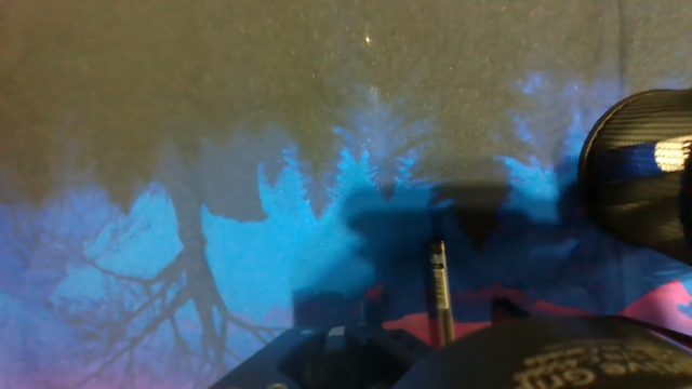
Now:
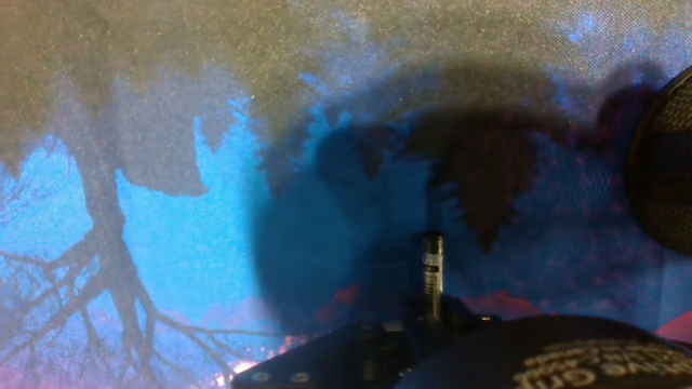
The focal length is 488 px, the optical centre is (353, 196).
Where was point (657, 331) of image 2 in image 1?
[625, 310]
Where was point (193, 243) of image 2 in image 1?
[257, 258]
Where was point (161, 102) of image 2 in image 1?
[235, 154]
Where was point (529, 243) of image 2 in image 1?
[513, 244]
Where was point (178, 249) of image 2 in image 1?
[246, 263]
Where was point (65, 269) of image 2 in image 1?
[160, 285]
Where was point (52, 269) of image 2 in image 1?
[150, 285]
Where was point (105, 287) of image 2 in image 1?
[189, 298]
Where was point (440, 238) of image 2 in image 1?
[442, 242]
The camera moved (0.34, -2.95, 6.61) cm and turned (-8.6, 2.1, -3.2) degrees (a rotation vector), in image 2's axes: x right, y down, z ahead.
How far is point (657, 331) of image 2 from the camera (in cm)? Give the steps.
Same point in image 1: (625, 310)
Lens distortion: small
Without the rotation = (625, 310) rotated by (8.6, -2.1, 3.2) degrees = (591, 247)
Shift in y = 247 − 331 = -84 px
Pixels from centre = 247 − 196 = 51 px
Depth = (focal length × move down − pixels from centre × move ahead) ÷ shift = (488 × (-2.95) − 51 × 6.61) ÷ (-84) = (-1439.6 − 337.11) ÷ (-84) = -1776.71 ÷ (-84) = 21.2 cm
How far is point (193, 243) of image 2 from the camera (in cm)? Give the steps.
Same point in image 1: (257, 258)
Lens distortion: small
Without the rotation = (257, 258) rotated by (8.6, -2.1, 3.2) degrees = (238, 179)
Shift in y = 179 − 243 = -64 px
Pixels from centre = 179 − 196 = -17 px
Depth = (focal length × move down − pixels from centre × move ahead) ÷ shift = (488 × (-2.95) − (-17) × 6.61) ÷ (-64) = (-1439.6 − (-112.37)) ÷ (-64) = -1327.23 ÷ (-64) = 20.7 cm
